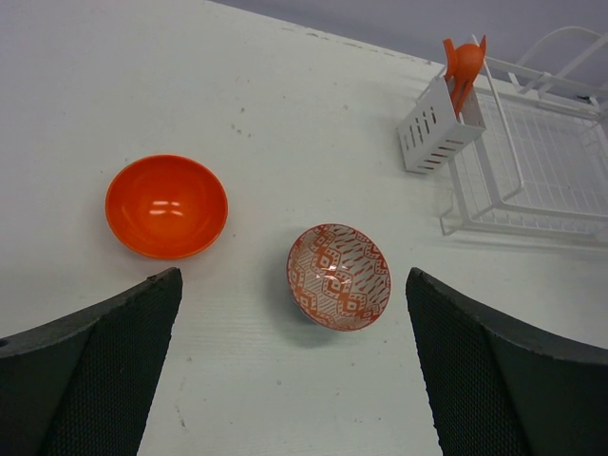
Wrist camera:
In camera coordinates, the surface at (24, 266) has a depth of 345 mm.
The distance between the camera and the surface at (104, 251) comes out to 373 mm.
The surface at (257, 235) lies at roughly 434 mm from the camera.
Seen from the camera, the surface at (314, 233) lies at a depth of 405 mm.
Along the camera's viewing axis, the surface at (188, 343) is 364 mm out.
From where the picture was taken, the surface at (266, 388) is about 370 mm away.
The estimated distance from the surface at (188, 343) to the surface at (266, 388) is 89 mm.
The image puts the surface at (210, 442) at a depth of 336 mm.
